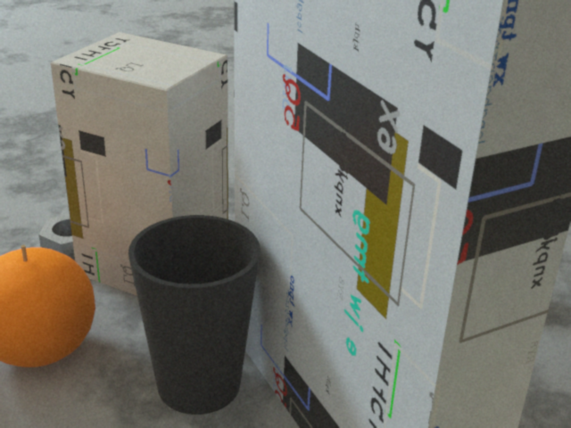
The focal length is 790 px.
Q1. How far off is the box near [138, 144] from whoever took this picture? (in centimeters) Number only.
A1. 48.3

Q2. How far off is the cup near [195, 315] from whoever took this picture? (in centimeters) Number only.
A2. 40.7

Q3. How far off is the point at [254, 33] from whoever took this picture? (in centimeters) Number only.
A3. 39.0

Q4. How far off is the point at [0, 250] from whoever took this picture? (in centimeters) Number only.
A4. 59.1

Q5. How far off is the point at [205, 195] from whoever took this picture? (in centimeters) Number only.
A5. 53.0

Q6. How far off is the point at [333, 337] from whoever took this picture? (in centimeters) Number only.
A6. 38.4

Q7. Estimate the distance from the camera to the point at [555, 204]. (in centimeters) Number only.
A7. 29.1

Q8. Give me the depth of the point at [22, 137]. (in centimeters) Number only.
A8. 75.4

